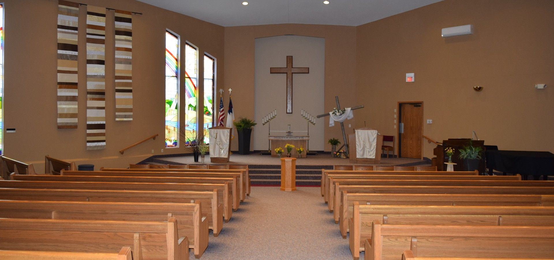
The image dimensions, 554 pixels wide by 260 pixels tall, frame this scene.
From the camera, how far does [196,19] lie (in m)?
12.4

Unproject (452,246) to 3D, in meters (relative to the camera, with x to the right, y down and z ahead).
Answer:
(0.98, 0.65, 2.28)

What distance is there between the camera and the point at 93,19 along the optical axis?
978 cm

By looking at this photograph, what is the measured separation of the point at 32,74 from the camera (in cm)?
889

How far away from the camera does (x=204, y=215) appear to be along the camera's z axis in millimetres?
3820

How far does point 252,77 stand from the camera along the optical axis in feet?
44.3

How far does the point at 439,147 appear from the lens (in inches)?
343

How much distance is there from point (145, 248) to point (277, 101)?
37.9ft

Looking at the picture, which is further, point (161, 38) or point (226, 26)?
point (226, 26)

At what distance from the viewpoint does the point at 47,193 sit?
11.5 ft

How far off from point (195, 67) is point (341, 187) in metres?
9.29

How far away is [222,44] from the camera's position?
13.5 meters

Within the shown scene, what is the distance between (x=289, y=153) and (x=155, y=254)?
6.93m

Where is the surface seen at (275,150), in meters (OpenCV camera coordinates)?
(-0.03, 0.51, 9.92)

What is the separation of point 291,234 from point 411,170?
328 cm

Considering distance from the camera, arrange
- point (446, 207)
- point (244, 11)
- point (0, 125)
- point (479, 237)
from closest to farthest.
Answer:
1. point (479, 237)
2. point (446, 207)
3. point (0, 125)
4. point (244, 11)

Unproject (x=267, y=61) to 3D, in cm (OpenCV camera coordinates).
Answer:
(-34, -230, 1380)

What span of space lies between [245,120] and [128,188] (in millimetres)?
8722

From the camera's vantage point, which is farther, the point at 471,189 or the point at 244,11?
the point at 244,11

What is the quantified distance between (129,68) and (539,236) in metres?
10.0

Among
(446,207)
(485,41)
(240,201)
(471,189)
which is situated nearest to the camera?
(446,207)

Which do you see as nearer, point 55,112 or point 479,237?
point 479,237

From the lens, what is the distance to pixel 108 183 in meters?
4.15
